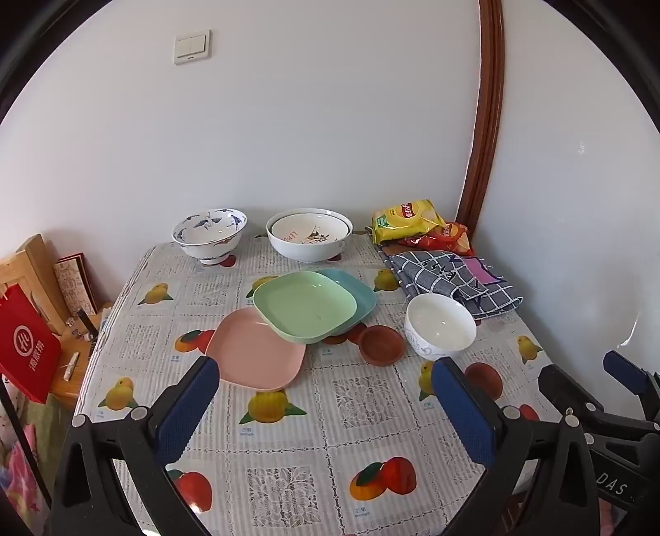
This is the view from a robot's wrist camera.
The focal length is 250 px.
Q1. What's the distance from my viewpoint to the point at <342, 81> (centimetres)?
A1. 47 centimetres.

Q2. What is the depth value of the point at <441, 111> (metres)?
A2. 0.54 metres.

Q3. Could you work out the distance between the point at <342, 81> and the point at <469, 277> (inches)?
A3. 22 inches.

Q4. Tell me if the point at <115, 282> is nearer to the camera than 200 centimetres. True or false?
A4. True.

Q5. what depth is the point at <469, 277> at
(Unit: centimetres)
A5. 50 centimetres.

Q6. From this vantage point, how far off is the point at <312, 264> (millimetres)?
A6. 559 millimetres.

